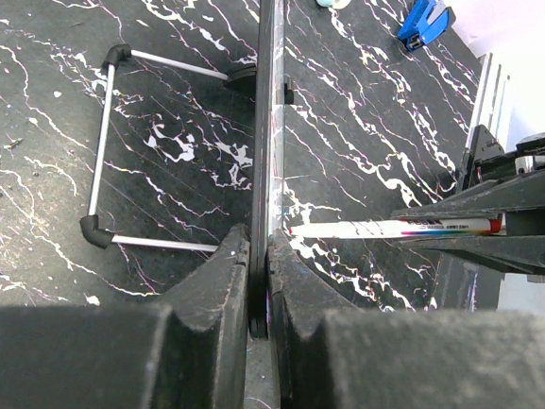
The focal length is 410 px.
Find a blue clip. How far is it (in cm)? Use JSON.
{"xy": [431, 17], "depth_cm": 59.7}
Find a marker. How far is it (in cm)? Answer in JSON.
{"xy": [389, 229], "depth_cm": 24.0}
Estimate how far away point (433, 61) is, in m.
0.616
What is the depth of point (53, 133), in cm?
27.9
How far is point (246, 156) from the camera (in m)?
0.367
